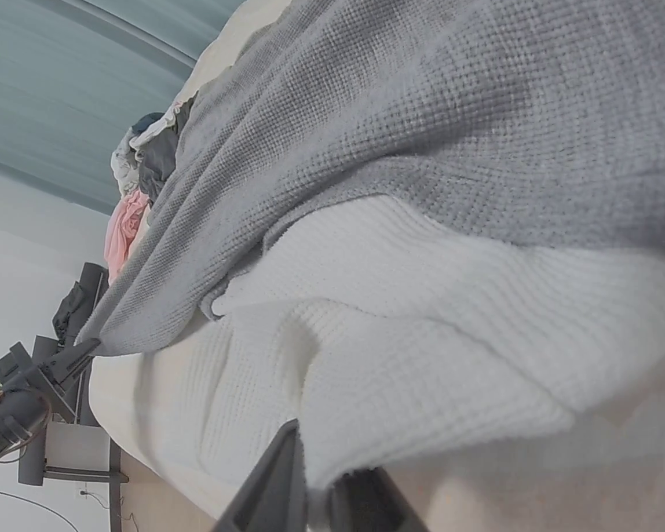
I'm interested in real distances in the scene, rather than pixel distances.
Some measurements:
**Question:** What distance separates point (111, 459) from point (160, 108)?
**Answer:** 2.48 meters

**Question:** Depth reading at point (216, 487)?
**Answer:** 0.17 meters

**Question:** Could you estimate how much farther point (160, 108) is from the camera than point (284, 95)?
**Answer:** 1.25 meters

**Question:** Figure out whether point (117, 84) or point (111, 459) is nearer the camera.
**Answer:** Point (117, 84)

**Question:** Distance from camera to point (100, 280): does it exceed 4.5 meters? Return a boolean.
**Answer:** False

**Question:** Distance of point (284, 95) relative to point (117, 84)?
**Answer:** 1.78 meters

**Question:** What's the camera depth reading for point (56, 430)?
**Answer:** 1.40 meters

